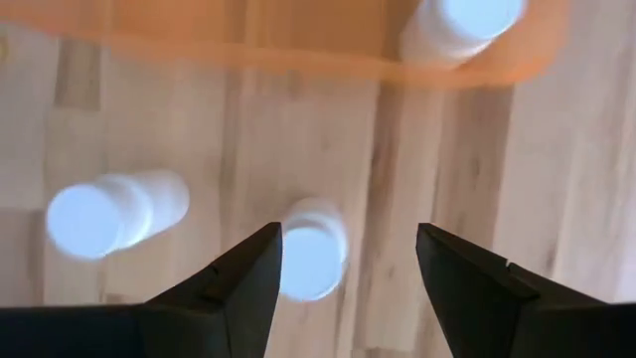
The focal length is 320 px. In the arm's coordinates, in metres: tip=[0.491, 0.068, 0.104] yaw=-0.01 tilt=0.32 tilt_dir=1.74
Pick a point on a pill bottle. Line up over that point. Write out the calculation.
Pill bottle: at (310, 248)
Going straight down, the gripper lands at: (349, 200)
Error right in the picture ≈ -0.019 m
Error up in the picture ≈ -0.015 m
Picture right, in the arm's axes = (cos(yaw), sin(yaw)) = (cos(-0.01), sin(-0.01)) = (1.000, -0.010)
Picture up, in the arm's axes = (-sin(yaw), cos(yaw)) = (0.010, 1.000)
Move = error right · picture right + error up · picture up = -0.019 · (1.000, -0.010) + (-0.015) · (0.010, 1.000) = (-0.019, -0.015) m
Target = tip + move = (0.491, 0.068) + (-0.019, -0.015) = (0.472, 0.053) m
Length of the move = √((-0.019)² + (-0.015)²) = 0.024 m
Lined up already (within 0.02 m)? 0.024 ≥ 0.02, so no
